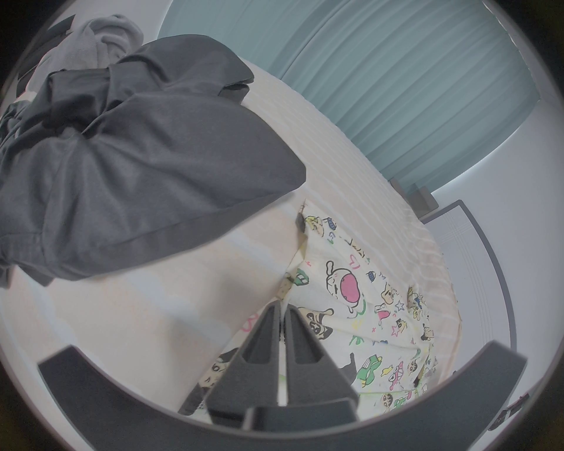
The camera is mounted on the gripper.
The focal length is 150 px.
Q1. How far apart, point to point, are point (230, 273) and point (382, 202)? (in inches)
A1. About 24.9 in.

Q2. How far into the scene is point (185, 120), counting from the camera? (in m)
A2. About 0.093 m.

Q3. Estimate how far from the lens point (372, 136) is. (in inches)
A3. About 40.4 in.

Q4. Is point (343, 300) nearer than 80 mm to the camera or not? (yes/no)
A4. No.

